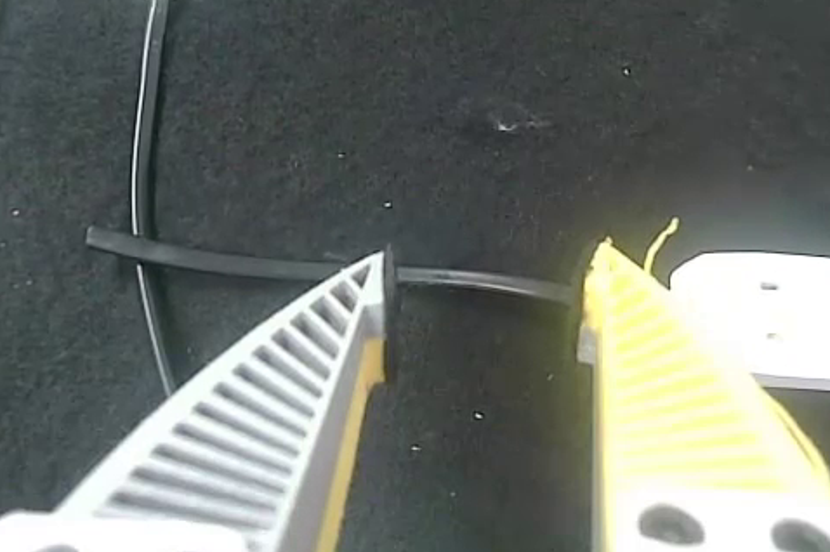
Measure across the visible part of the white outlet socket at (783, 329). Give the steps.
Real span ≈ 3.2 cm
Edges: (781, 387), (787, 253)
Span in the image = √((787 - 781)² + (387 - 253)²) = 134 px
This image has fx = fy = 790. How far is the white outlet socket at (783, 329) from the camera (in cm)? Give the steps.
Depth = focal length · real span / span in the image = 790 · 3.2 / 134 = 18.9 cm
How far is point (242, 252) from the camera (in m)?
0.186
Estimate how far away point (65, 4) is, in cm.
20.9
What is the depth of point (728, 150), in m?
0.225
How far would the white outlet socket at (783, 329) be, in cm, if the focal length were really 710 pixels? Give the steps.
Depth = focal length · real span / span in the image = 710 · 3.2 / 134 = 17.0 cm
